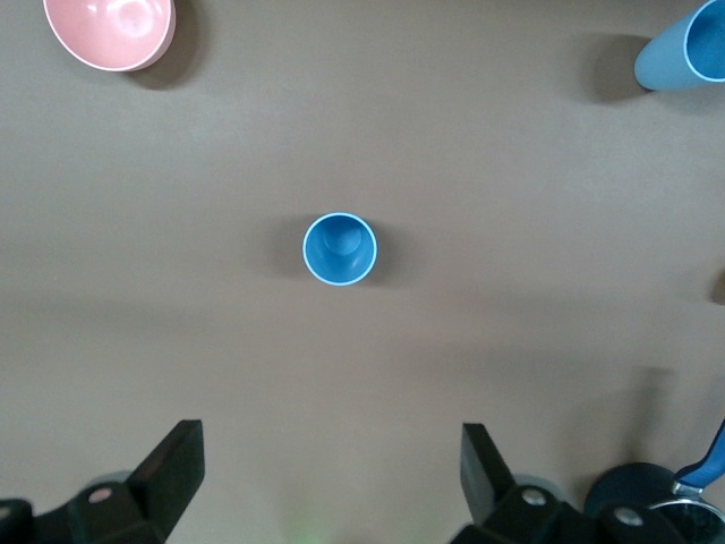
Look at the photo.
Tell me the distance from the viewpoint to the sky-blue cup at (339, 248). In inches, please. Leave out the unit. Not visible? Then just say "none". 22.6
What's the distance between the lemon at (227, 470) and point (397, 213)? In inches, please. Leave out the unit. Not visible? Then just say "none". none
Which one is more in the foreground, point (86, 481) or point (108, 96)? point (108, 96)
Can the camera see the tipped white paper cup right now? No
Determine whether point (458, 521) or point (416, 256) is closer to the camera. point (416, 256)
